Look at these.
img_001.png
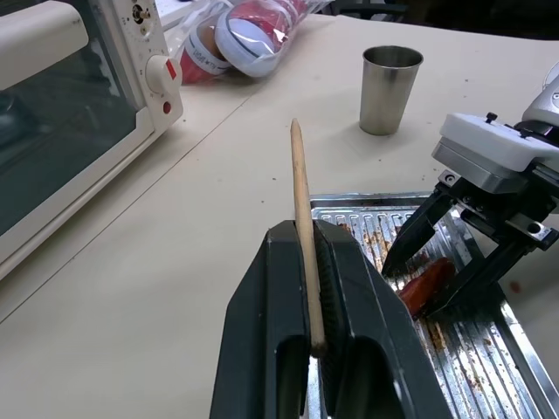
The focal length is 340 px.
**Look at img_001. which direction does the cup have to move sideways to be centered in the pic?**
Left

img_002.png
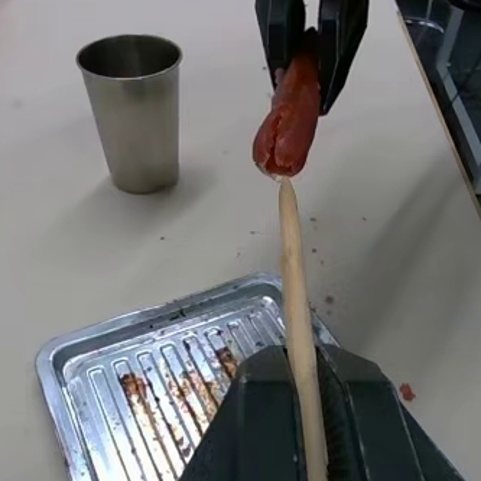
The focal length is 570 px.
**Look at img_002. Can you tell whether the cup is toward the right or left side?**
Left

